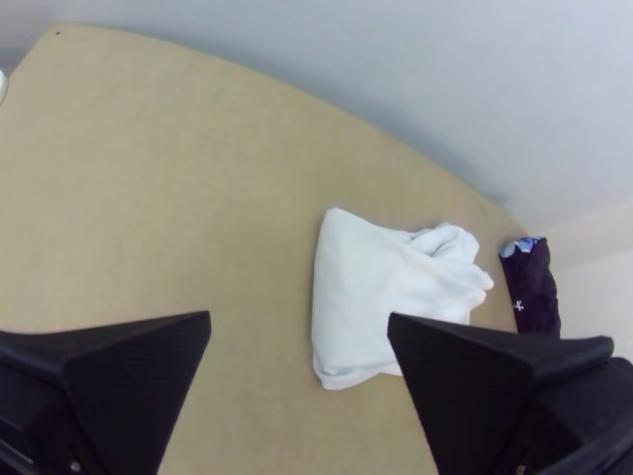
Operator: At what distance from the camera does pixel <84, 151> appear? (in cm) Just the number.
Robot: 24.4
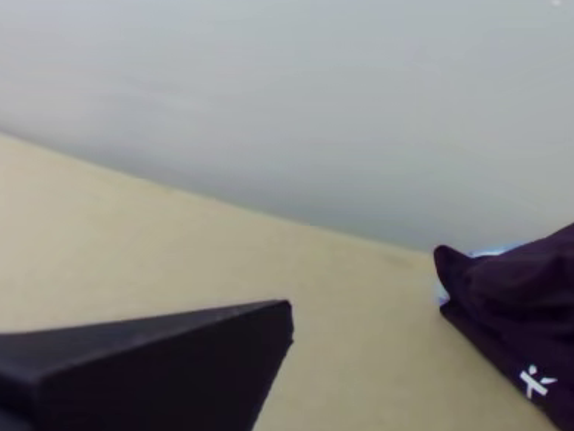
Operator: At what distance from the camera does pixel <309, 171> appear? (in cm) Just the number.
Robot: 63.2
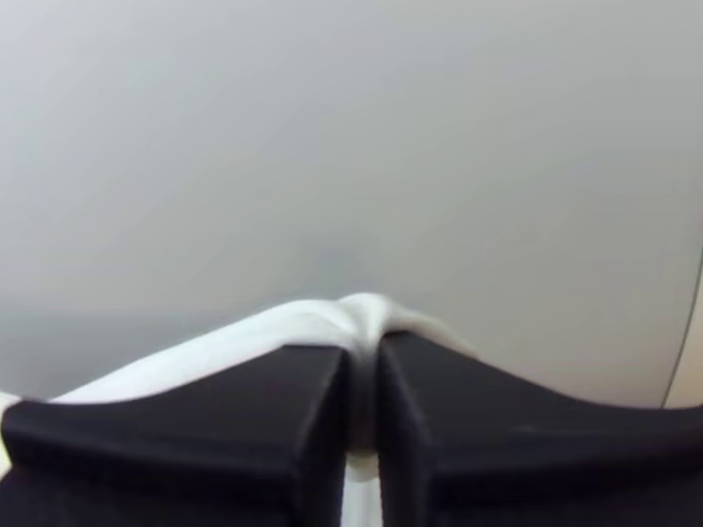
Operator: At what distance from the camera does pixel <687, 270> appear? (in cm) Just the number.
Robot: 65.0
